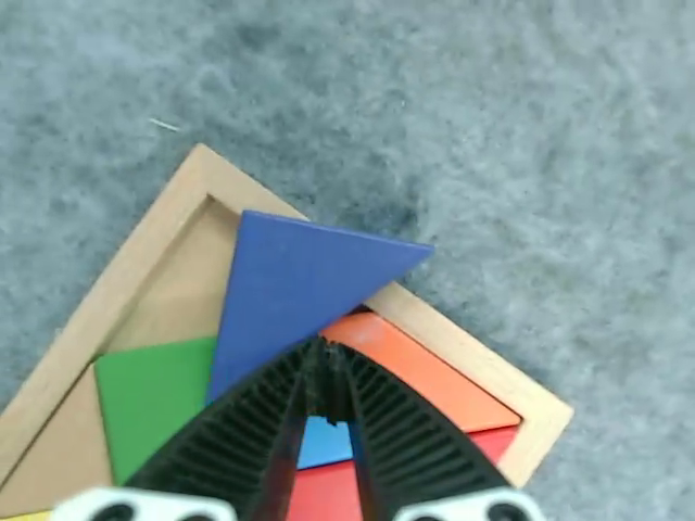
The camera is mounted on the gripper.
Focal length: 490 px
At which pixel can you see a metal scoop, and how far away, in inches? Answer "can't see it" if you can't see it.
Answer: can't see it
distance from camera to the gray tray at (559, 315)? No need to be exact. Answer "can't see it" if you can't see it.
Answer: can't see it
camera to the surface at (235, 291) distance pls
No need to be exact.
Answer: 5 inches
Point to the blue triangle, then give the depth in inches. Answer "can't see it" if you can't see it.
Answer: (288, 282), 5 inches
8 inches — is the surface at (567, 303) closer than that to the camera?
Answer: yep
